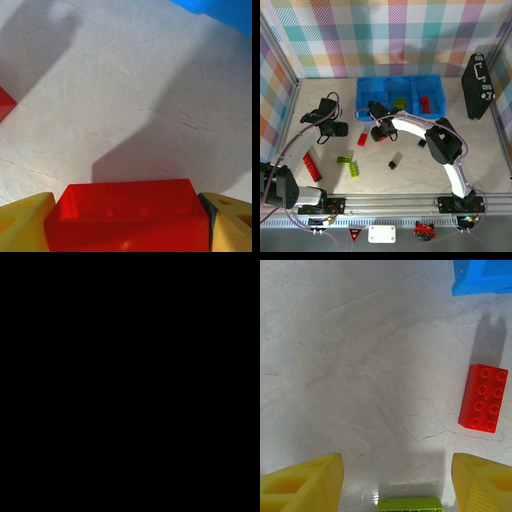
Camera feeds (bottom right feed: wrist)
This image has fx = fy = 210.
- Determine the lateral and vertical displacement of the end effector required to align it with the lime green lego near [409, 504] in the tool frame.
a. right by 14 mm, down by 121 mm b. right by 14 mm, up by 121 mm
- a
- How deep is the lime green lego near [409, 504] relative to the fingertips, in the gripper's pointing direction?
a. 63 mm b. 178 mm c. 38 mm d. 106 mm
- a
